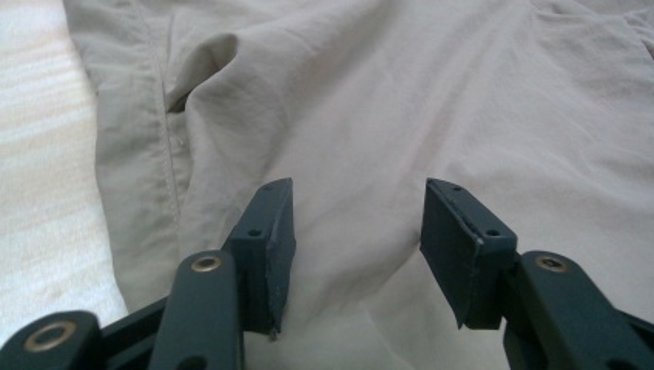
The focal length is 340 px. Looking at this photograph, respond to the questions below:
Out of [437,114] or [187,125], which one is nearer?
[187,125]

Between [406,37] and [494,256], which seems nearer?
[494,256]

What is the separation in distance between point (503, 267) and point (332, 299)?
1.78 inches

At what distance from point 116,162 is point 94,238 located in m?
0.021

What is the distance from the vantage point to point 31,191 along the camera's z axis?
3.94 inches

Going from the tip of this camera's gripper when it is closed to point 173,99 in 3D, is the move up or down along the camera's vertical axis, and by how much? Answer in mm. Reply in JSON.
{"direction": "up", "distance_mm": 35}

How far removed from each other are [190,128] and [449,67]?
144 millimetres

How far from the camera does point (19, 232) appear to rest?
94 millimetres

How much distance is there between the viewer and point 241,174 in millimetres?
103

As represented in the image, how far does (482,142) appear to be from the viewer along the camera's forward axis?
164mm

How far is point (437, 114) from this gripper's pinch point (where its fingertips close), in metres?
0.079

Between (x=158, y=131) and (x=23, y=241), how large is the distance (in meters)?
0.048

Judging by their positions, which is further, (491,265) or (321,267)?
(321,267)

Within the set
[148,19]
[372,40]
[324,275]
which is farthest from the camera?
[372,40]

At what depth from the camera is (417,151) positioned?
5.69 inches

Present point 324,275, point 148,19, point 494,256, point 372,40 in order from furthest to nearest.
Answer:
point 372,40 > point 148,19 > point 324,275 > point 494,256

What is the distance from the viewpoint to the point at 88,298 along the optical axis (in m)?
0.086

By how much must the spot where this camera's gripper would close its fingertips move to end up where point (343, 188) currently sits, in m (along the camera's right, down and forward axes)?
(-0.004, -0.006, 0.002)

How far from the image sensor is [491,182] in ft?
0.495

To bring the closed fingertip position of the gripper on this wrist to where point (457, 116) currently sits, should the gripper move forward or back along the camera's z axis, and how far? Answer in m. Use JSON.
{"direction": "forward", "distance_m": 0.054}

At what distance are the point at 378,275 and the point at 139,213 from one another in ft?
0.225

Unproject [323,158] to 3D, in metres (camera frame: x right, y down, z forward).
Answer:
(-0.001, -0.010, 0.122)

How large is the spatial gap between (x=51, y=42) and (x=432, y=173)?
0.158 metres

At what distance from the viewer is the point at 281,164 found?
0.379ft

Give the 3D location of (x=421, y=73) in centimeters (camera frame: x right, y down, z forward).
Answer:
(4.9, -5.8, 17.4)

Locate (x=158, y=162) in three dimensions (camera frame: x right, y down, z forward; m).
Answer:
(-0.048, -0.006, 0.095)

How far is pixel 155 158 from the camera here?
9.5 centimetres
